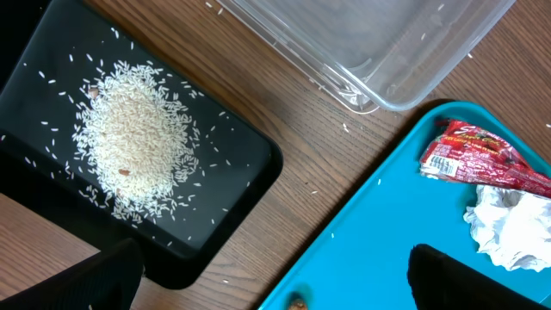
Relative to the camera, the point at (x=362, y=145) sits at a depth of 29.3 centimeters.
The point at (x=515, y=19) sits 27.0 centimeters from the camera.
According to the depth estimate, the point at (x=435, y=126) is 28.6 centimeters from the camera.
